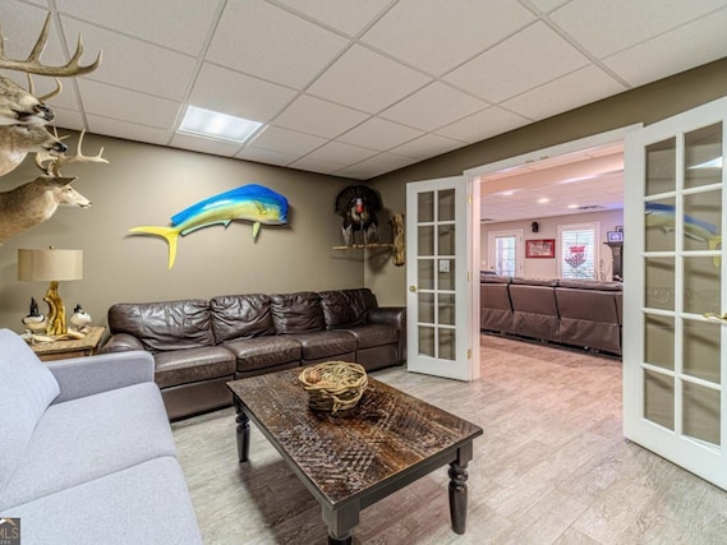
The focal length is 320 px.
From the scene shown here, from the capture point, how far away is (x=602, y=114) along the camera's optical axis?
2510 mm

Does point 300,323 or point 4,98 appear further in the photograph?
point 300,323

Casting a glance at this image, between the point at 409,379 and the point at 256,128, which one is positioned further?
the point at 409,379

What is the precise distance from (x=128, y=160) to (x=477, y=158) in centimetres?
341

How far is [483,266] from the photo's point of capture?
10.5 metres

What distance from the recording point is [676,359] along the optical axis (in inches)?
80.4

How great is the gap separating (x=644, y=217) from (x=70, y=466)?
3268 millimetres

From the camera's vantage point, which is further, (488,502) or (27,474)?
(488,502)

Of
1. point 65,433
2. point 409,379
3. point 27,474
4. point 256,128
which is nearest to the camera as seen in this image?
point 27,474

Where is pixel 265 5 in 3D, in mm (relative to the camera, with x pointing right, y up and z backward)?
(-454, 1221, -1463)

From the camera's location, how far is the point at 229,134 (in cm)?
297

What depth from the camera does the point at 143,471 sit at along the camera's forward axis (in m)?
1.13

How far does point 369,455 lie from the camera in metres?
1.26

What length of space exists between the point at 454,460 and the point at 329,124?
8.38 feet

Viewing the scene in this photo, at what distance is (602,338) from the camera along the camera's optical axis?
13.8ft

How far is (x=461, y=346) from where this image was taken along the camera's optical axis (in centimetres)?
343

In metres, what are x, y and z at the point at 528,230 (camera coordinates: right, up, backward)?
(4.59, 1.18, -9.36)

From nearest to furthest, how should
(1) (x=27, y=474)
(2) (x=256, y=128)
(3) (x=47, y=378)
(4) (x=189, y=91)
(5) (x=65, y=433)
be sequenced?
(1) (x=27, y=474), (5) (x=65, y=433), (3) (x=47, y=378), (4) (x=189, y=91), (2) (x=256, y=128)

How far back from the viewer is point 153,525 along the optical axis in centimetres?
90

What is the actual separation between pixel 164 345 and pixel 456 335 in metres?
2.83

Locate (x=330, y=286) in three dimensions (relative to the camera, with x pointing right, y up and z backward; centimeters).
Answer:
(-47, -19, -442)

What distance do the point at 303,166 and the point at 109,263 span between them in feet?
7.50

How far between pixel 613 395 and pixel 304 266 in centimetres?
344
